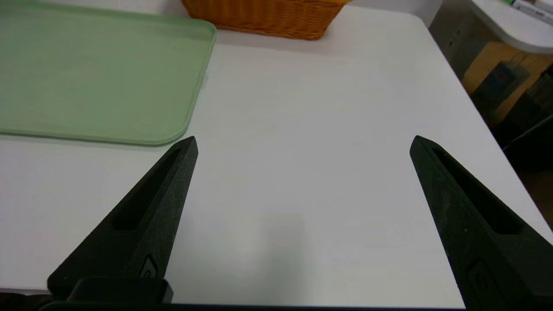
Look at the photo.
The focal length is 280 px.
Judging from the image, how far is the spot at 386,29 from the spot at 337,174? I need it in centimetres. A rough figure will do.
38 cm
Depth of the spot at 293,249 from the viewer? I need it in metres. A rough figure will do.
0.25 m
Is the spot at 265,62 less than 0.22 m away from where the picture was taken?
nope
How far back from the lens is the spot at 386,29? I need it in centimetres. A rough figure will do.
53 cm
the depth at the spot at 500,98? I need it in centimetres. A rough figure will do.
153 cm
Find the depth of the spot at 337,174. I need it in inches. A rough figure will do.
12 in
